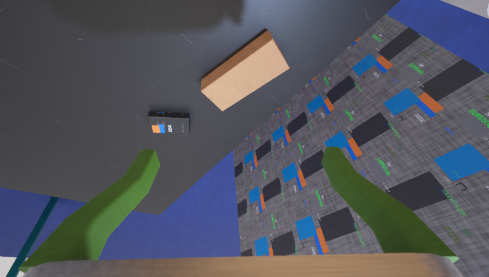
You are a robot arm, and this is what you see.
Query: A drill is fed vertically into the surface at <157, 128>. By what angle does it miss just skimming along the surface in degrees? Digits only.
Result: 90
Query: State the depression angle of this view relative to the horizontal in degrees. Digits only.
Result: 42
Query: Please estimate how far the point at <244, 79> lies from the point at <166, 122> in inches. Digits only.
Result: 7
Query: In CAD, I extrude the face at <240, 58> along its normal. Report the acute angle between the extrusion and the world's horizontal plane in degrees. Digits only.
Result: 1
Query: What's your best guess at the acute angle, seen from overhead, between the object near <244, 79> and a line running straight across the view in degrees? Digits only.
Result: 35
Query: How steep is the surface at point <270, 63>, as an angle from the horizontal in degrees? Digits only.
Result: 0
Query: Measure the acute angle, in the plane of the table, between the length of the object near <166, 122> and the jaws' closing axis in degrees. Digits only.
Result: 9
